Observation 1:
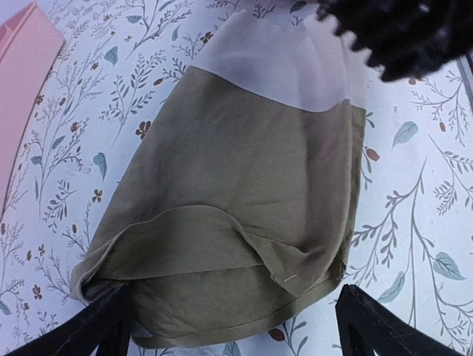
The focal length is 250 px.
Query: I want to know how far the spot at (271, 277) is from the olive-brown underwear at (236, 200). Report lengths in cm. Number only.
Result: 5.3
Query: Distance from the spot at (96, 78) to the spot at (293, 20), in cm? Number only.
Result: 21.0
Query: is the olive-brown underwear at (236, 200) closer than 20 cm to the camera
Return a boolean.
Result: True
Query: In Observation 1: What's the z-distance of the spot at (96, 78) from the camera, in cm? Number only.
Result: 23.3
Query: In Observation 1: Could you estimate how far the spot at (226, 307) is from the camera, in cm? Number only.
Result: 14.6
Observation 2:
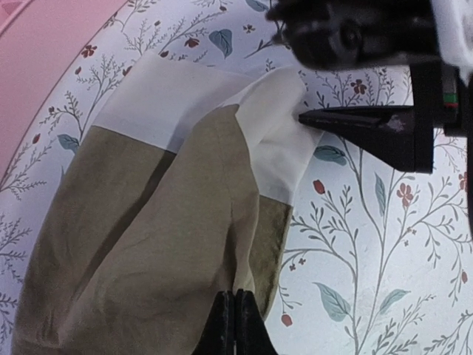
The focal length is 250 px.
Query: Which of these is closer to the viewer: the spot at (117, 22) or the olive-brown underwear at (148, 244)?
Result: olive-brown underwear at (148, 244)
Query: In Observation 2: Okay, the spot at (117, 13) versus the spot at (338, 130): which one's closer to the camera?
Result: spot at (338, 130)
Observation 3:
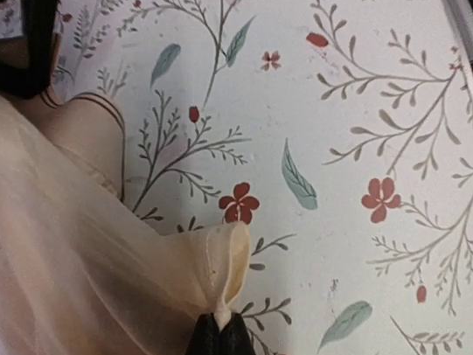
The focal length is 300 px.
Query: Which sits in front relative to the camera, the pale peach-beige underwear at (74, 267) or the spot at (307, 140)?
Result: pale peach-beige underwear at (74, 267)
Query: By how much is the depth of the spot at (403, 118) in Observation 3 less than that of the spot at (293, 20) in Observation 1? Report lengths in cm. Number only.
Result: 7.9
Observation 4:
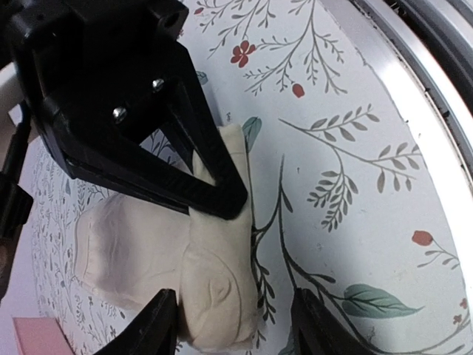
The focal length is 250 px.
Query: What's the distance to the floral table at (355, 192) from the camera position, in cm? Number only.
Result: 9.5
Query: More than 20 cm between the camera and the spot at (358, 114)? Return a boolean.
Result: False
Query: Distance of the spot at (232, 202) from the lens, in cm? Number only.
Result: 10.9
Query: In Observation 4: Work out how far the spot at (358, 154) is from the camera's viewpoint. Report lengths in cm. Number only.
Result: 9.6
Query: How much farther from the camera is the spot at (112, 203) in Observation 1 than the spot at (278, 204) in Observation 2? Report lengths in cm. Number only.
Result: 2.6
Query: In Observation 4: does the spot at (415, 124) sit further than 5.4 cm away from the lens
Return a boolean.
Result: True
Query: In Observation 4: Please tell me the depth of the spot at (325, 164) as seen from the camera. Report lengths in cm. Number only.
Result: 10.5
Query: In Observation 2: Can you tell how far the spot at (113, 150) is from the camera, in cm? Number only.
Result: 15.5
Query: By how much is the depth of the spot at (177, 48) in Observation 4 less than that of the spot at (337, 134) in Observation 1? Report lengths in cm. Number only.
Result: 5.8
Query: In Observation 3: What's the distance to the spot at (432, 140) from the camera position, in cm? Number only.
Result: 11.6
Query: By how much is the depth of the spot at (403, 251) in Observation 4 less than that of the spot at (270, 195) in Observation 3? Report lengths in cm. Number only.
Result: 4.9
